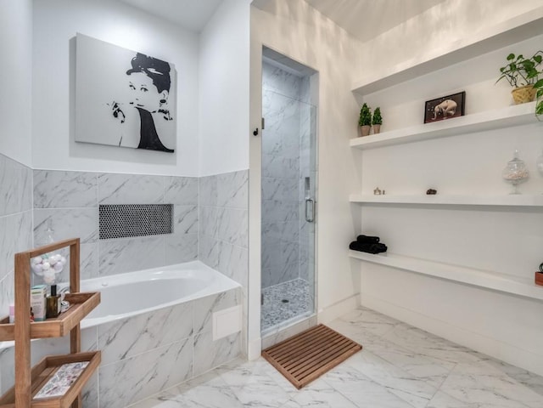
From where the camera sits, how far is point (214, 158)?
2.23 meters

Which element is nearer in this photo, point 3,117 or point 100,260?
point 3,117

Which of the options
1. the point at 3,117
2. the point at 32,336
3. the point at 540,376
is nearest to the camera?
the point at 32,336

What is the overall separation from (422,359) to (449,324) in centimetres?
47

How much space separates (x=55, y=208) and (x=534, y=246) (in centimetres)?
341

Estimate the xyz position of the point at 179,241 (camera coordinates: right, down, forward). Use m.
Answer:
(-0.92, 0.38, 2.42)

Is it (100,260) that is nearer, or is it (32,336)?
(32,336)

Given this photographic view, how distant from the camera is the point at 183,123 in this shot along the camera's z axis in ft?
7.95

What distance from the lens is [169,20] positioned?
2.30 metres

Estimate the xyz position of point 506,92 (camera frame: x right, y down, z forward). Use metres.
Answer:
(1.65, -0.78, 1.69)

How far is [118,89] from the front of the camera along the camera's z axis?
2045 mm

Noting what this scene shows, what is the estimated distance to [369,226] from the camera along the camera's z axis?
8.34 feet

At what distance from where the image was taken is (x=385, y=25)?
2.28m

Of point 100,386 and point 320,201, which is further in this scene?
point 320,201

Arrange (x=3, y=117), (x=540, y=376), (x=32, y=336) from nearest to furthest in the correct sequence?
1. (x=32, y=336)
2. (x=3, y=117)
3. (x=540, y=376)

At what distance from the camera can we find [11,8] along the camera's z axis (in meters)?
1.34

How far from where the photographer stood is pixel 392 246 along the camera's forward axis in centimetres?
235

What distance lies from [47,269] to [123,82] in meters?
1.65

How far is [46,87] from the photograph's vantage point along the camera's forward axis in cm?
179

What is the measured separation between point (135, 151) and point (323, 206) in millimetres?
1784

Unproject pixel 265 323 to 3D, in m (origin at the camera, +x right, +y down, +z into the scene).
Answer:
(-0.05, 1.00, 2.02)

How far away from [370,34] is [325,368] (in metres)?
2.98

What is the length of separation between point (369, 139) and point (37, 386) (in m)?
2.67
